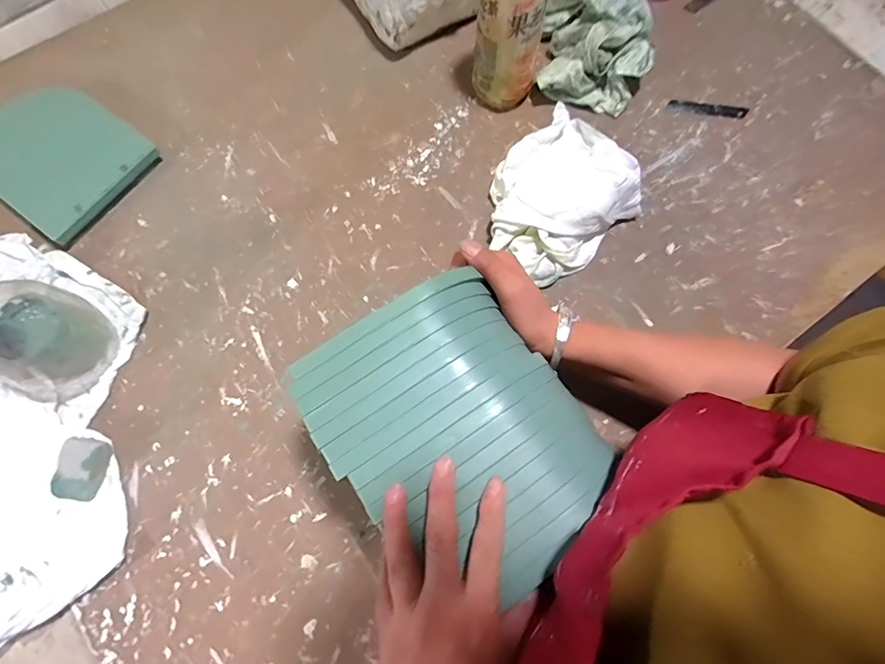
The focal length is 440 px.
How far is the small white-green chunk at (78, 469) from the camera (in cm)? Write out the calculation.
Endpoints: (91, 437), (72, 500)
Actual size ≈ 6.0 cm
Size in pixels = √((91 − 72)² + (500 − 437)²) = 66 px
Depth = focal length × actual size / size in pixels = 440 × 6.0 / 66 = 40.0 cm
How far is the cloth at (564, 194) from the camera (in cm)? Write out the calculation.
Endpoints: (604, 134), (490, 248)
Actual size ≈ 17.3 cm
Size in pixels = √((604 − 490)² + (248 − 134)²) = 161 px
Depth = focal length × actual size / size in pixels = 440 × 17.3 / 161 = 47.3 cm
